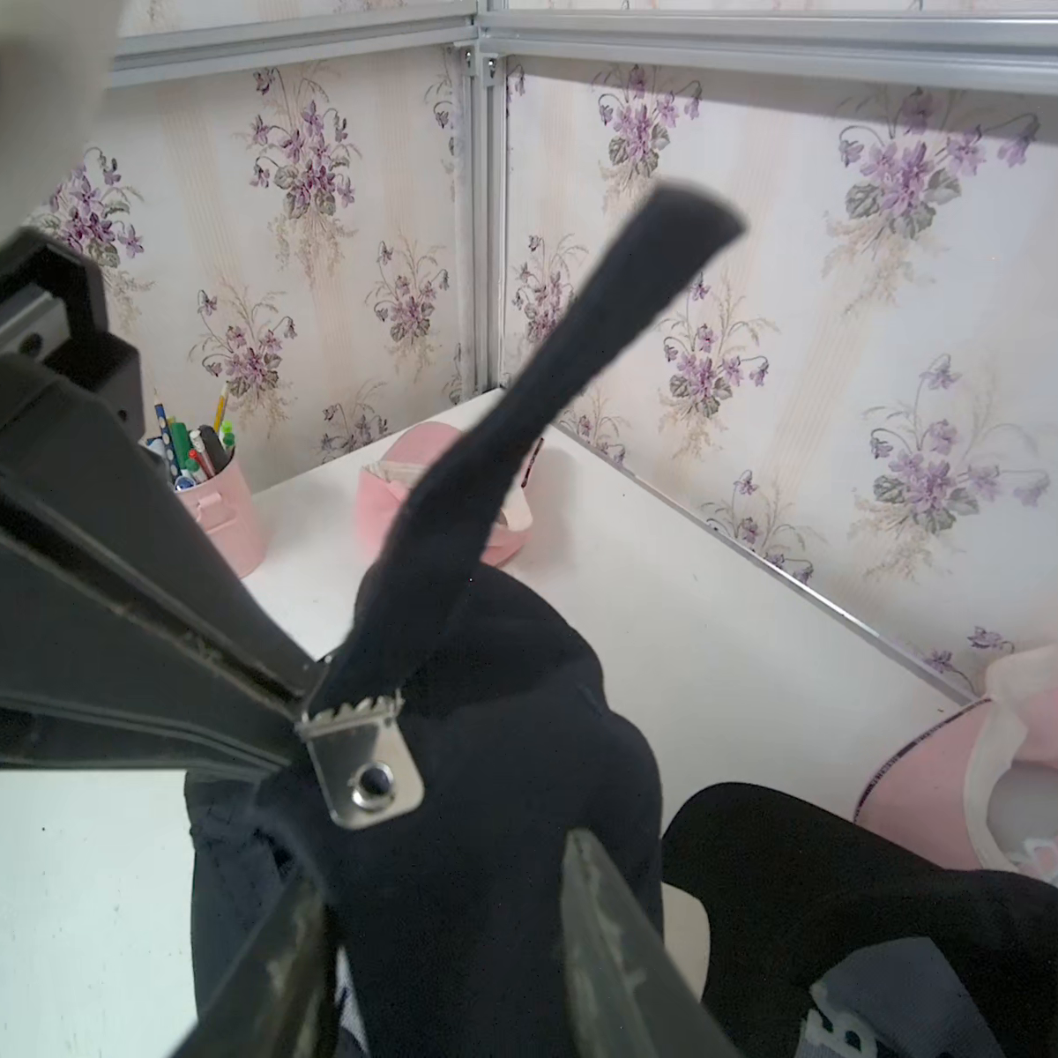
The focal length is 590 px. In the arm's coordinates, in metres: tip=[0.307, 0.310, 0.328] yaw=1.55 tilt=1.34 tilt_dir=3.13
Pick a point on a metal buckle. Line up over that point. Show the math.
Metal buckle: at (375, 747)
Where the gripper would land: below the image
Offset right in the image ≈ -0.011 m
Offset up in the image ≈ 0.011 m
Image right, in the arm's axes = (cos(yaw), sin(yaw)) = (cos(1.55), sin(1.55)) = (0.021, 1.000)
Image up, in the arm's axes = (-sin(yaw), cos(yaw)) = (-1.000, 0.021)
Move = offset right × image right + offset up × image up = -0.011 × (0.021, 1.000) + 0.011 × (-1.000, 0.021) = (-0.011, -0.011) m
Goal = tip + move = (0.307, 0.310) + (-0.011, -0.011) = (0.296, 0.299) m
Distance to move = √((-0.011)² + (-0.011)²) = 0.016 m
Lined up to begin with (within 0.02 m)? 0.016 < 0.02, so yes
